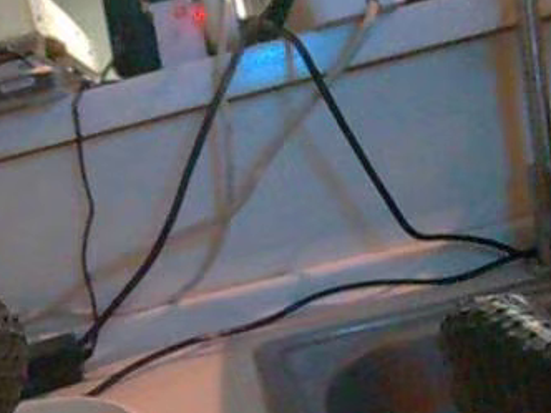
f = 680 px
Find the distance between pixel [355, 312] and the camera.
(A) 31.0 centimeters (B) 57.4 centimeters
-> B
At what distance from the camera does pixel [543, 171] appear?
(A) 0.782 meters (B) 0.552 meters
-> B
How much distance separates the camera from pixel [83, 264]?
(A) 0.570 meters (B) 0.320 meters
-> A
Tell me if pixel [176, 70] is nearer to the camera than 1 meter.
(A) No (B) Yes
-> B
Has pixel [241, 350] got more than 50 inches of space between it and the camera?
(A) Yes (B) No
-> B
